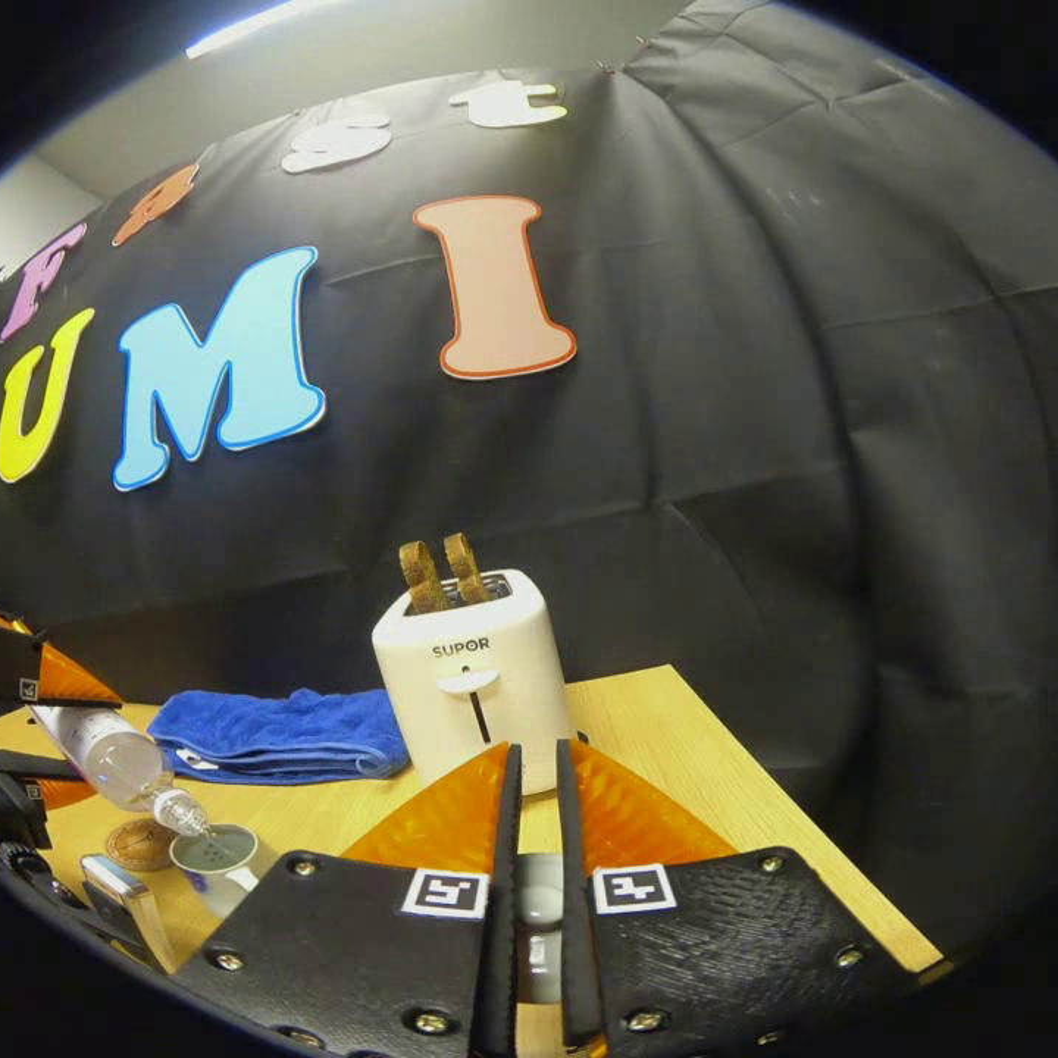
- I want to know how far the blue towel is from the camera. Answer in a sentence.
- Seen from the camera, the blue towel lies at a depth of 37.3cm.
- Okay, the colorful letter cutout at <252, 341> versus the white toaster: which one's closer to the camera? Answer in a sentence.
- Of the white toaster and the colorful letter cutout at <252, 341>, the one nearer the lens is the white toaster.
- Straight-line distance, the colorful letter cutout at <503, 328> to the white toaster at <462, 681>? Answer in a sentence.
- The distance from the colorful letter cutout at <503, 328> to the white toaster at <462, 681> is 44.5cm.
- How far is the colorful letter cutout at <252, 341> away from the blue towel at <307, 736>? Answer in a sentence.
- The distance of the colorful letter cutout at <252, 341> from the blue towel at <307, 736> is about 51.7cm.
